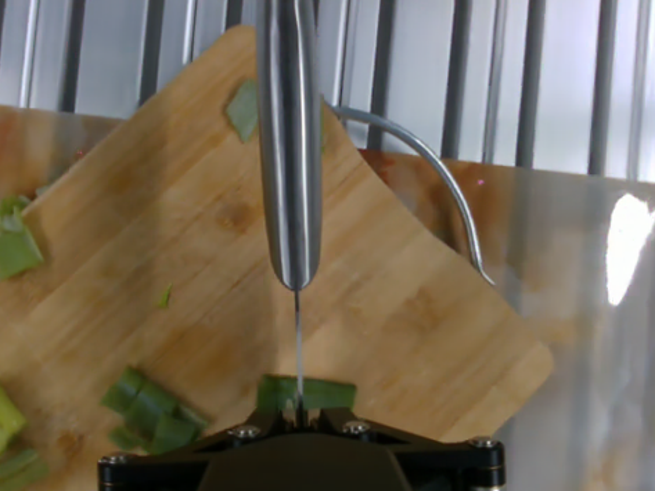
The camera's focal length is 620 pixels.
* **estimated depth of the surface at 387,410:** 12 in
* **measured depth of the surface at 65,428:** 12 in
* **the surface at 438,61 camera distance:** 13 in
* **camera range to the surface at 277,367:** 12 in
